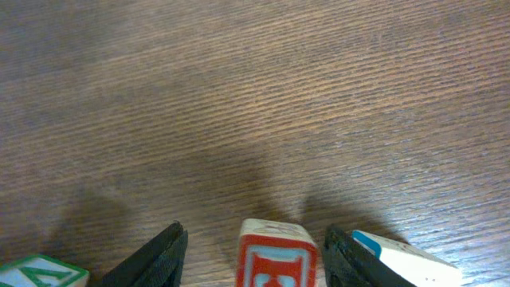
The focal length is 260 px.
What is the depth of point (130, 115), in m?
0.136
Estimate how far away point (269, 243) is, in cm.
9.3
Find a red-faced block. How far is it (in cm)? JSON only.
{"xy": [276, 259], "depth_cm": 9.2}
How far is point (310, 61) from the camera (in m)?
0.137
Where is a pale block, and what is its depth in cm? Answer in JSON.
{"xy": [37, 271], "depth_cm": 11.5}
